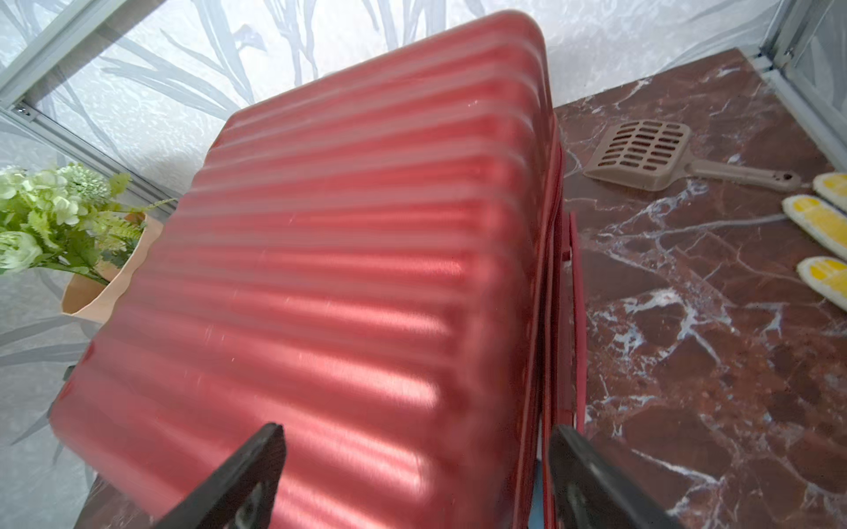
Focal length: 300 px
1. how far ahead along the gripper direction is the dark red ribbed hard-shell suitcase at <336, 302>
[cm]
Approximately 7.5cm.
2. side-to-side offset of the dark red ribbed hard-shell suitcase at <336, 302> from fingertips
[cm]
Left 4.4cm.
